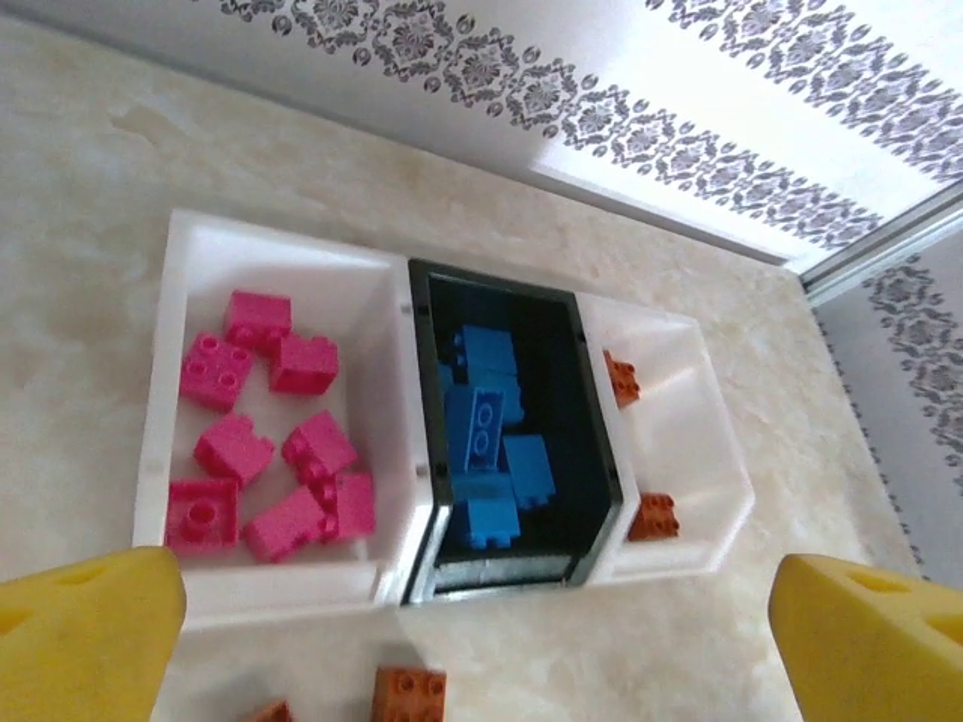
<question>Which lies at the greater depth: the blue lego seen at (527, 458) or the pink lego seen at (215, 367)?</question>
<answer>The blue lego.</answer>
<question>At what distance from the camera does the orange-brown lego seen at (410, 695) appear in millimetres? No need to be exact.</question>
<answer>Around 289 mm.</answer>
<question>Whats the length of the blue lego seen at (527, 458)
[millimetres] No need to be exact.</question>
<answer>Around 45 mm.</answer>
<question>How far apart, point to point, are the blue lego seen at (527, 458) and the pink lego seen at (215, 367) in millimetres? No need to be exact.</question>
<answer>Around 188 mm.</answer>
